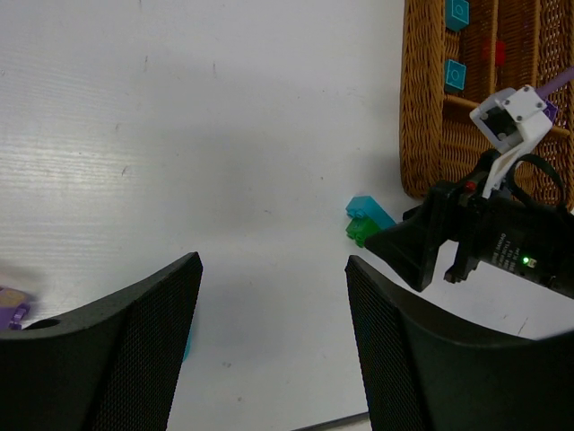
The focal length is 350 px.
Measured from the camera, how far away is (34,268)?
0.944 feet

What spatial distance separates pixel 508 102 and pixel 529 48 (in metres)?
0.339

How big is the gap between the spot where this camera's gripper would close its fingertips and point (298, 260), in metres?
0.241

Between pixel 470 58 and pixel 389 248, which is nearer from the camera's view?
pixel 389 248

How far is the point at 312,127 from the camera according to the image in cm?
39.6

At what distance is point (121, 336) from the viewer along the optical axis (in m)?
0.079

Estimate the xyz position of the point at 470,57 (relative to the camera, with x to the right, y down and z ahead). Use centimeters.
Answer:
(24.8, -21.5, 46.7)

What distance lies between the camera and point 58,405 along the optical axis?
2.45 inches

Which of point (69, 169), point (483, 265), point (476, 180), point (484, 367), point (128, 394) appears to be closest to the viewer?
point (484, 367)

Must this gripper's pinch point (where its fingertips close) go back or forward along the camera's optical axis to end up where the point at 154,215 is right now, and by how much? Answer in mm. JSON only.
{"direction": "forward", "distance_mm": 177}

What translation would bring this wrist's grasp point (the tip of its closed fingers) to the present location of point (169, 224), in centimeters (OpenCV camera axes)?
(-10.4, -1.2, 18.3)

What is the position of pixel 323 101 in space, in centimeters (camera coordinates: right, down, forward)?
(4.3, -13.3, 40.2)

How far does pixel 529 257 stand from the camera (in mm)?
256

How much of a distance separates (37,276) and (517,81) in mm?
621

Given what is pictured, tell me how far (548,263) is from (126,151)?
0.352 m

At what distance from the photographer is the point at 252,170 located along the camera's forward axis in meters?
0.367

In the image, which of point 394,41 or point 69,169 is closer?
point 69,169

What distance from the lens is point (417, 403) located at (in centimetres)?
6.9

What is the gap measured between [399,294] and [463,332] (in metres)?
0.029

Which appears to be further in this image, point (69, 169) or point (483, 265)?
point (483, 265)

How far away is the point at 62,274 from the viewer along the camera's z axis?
29.6 centimetres

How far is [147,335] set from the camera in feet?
0.309

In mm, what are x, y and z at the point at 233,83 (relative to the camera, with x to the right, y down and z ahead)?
(-53, -138, 358)

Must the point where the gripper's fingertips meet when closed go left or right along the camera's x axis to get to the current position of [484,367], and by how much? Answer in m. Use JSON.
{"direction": "right", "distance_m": 0.033}

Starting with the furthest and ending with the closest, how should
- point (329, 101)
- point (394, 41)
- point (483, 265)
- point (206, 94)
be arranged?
point (483, 265), point (394, 41), point (329, 101), point (206, 94)

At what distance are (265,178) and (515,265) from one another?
23.8 cm

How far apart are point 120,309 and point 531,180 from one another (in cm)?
63.5
